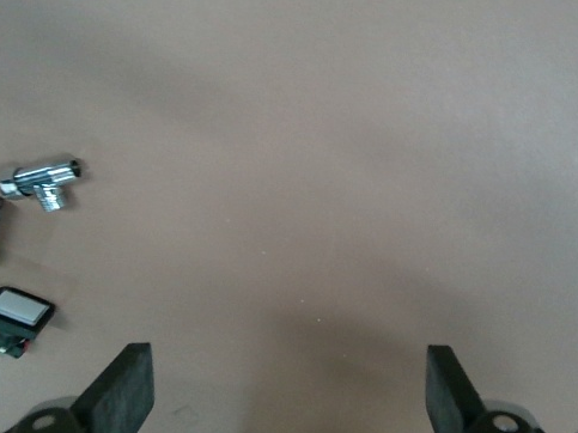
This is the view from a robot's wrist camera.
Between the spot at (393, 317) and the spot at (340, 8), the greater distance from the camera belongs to the spot at (393, 317).
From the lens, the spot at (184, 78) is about 36 cm away.
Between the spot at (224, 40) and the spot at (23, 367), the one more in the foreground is the spot at (224, 40).
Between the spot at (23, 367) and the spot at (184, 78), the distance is 33 cm.
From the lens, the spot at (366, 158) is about 38 cm away.
